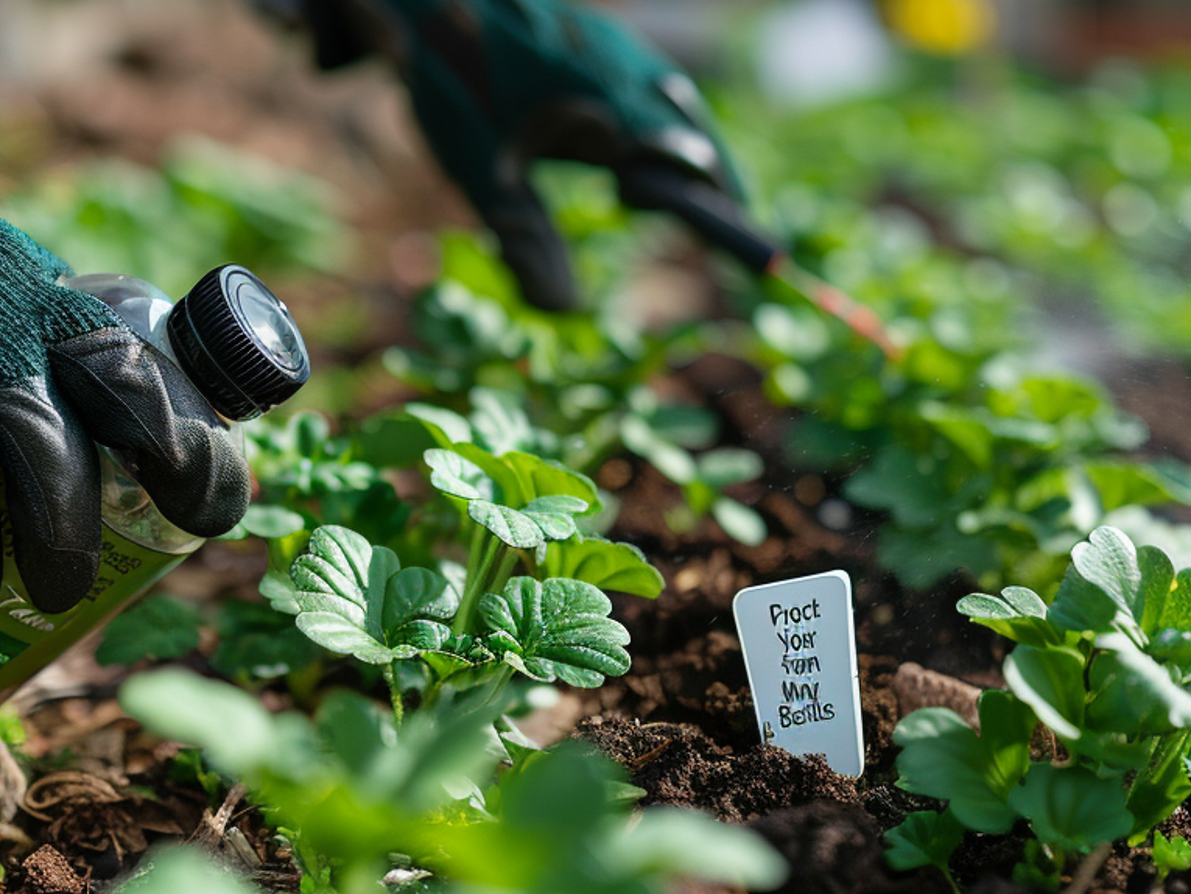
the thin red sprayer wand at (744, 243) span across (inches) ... 0.5
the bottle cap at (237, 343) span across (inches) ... 1.4
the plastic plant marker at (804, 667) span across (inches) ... 1.1
